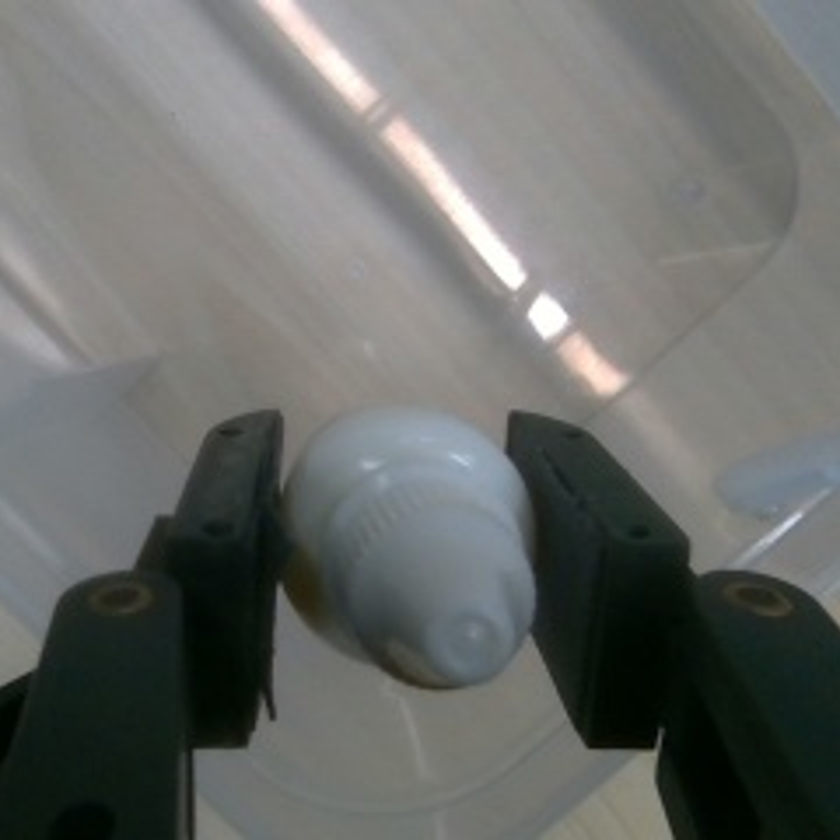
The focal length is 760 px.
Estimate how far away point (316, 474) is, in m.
0.090
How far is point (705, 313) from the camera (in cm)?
20.4
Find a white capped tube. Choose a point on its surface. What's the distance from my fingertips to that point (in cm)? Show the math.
Where the fingertips would meet: pixel (380, 464), depth ≈ 11.2 cm
White capped tube: pixel (407, 540), depth ≈ 7.6 cm
Forward = object depth - fingertip depth = 7.6 - 11.2 = -3.6 cm
Right of the fingertips ≈ 0.0 cm
Down from the fingertips ≈ 0.6 cm
Straight-line distance = √(forward² + right² + down²) = √((-3.6)² + 0.0² + 0.6²) = 3.6 cm
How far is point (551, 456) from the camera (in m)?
0.091
